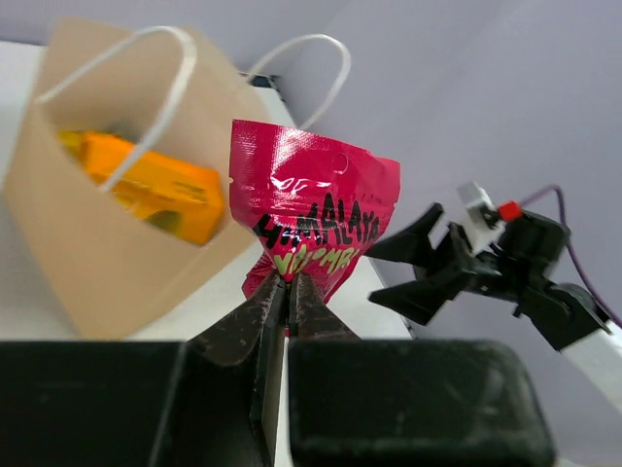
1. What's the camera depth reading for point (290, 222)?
0.137 m
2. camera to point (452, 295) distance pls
0.442 m
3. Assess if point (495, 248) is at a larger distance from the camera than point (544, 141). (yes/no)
no
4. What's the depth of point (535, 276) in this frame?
0.457 m
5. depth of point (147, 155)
0.363 m
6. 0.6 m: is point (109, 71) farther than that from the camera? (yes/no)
no
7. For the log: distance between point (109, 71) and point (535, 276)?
0.505 m
